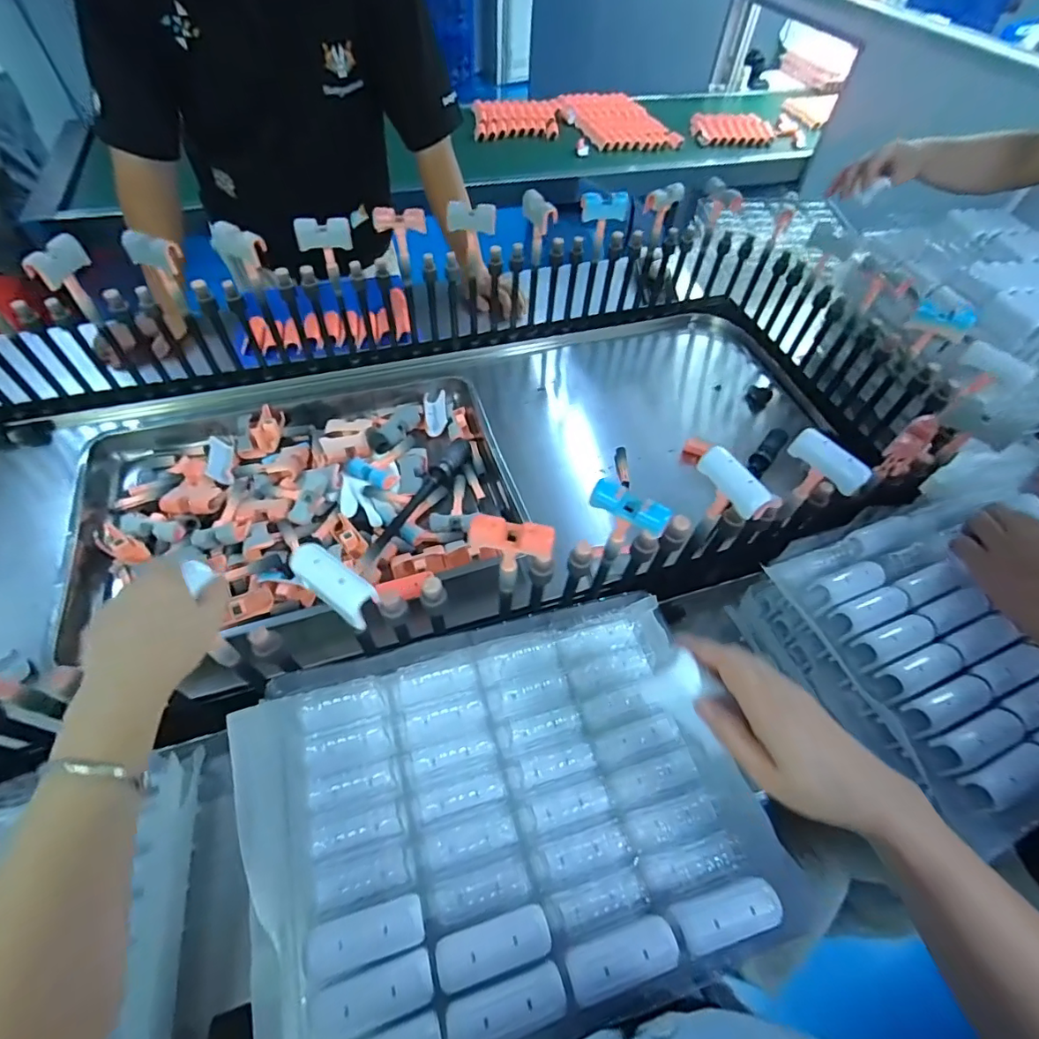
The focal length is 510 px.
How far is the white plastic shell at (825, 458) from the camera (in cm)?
51.1
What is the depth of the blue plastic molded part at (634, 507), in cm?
46.4
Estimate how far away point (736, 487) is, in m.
0.48
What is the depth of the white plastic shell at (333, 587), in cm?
41.6
